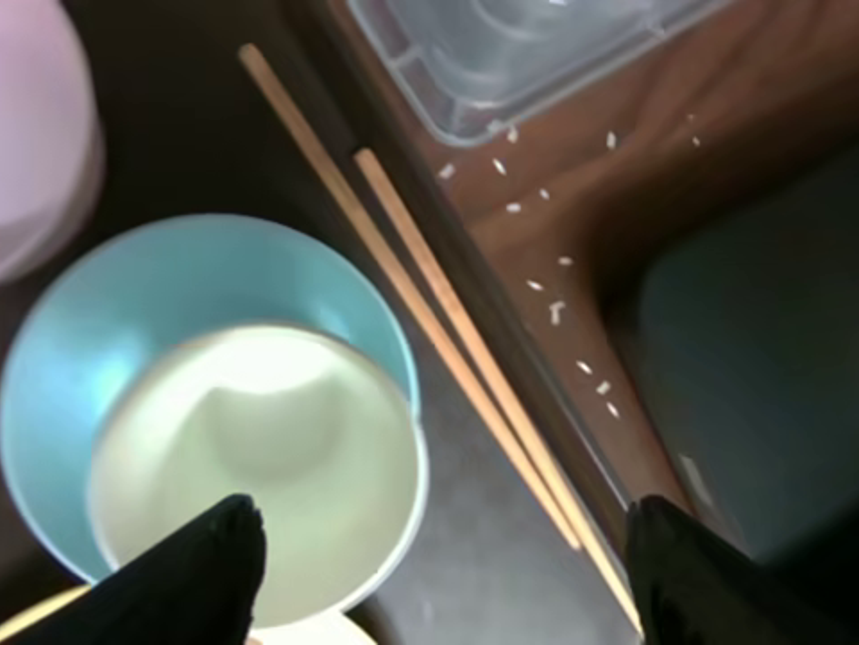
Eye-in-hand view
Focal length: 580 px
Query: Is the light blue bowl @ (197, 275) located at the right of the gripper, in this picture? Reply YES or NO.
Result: NO
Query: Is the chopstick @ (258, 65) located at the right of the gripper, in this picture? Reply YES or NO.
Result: NO
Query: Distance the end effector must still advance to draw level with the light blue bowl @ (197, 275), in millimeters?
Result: Around 101 millimeters
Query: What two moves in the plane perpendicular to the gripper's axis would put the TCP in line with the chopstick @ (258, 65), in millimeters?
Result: Left: 68 millimeters, then up: 63 millimeters
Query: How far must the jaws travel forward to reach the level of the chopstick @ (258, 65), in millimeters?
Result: Around 170 millimeters
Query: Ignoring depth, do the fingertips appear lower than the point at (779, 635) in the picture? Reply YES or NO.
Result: NO
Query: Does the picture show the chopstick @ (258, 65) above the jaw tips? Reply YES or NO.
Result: YES
